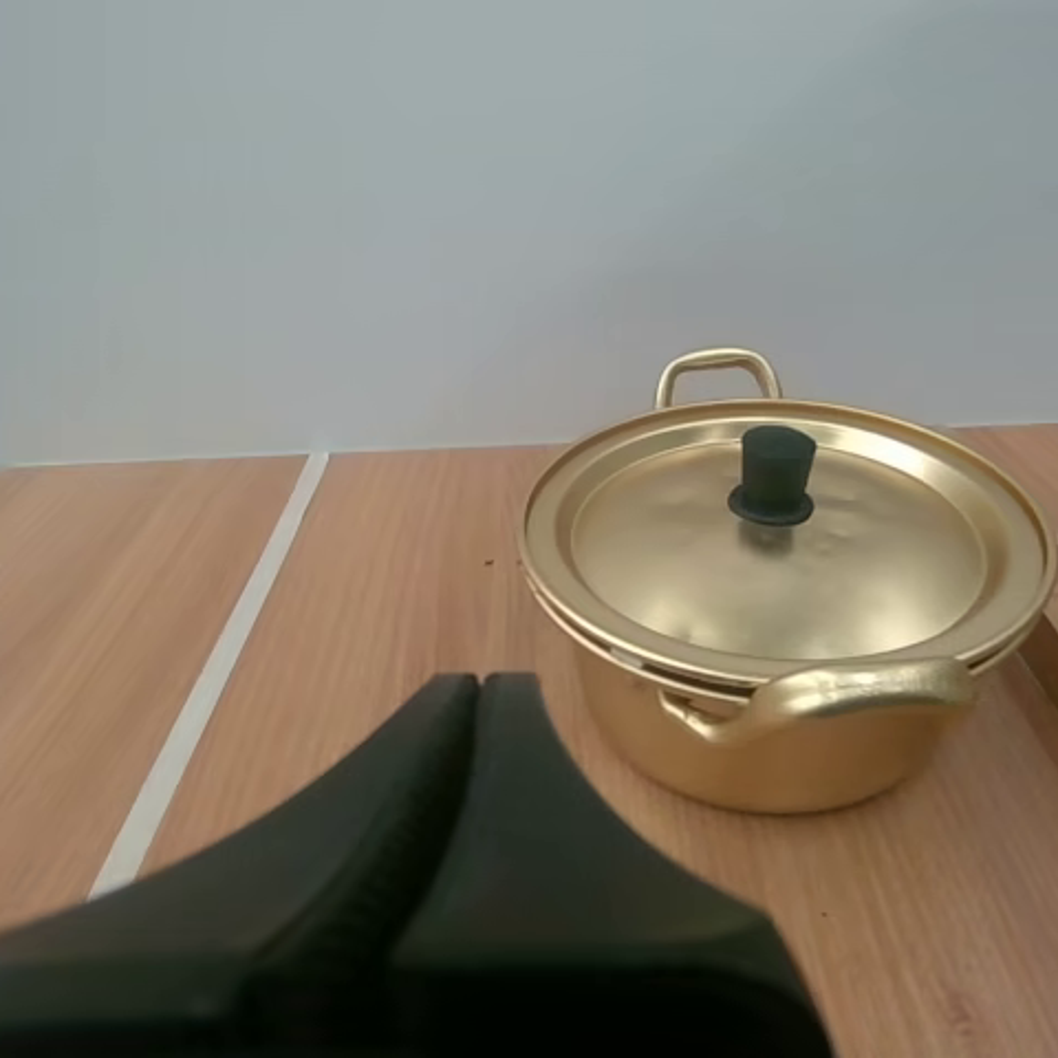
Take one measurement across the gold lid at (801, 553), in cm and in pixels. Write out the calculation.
Real span ~ 16.9 cm
Opposite edges: (566, 452), (1014, 644)
Span in the image = sqrt((1014 - 566)**2 + (644 - 452)**2) = 487 px
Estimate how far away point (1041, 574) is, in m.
0.259
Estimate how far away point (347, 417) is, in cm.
48.2
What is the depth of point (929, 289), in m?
0.449
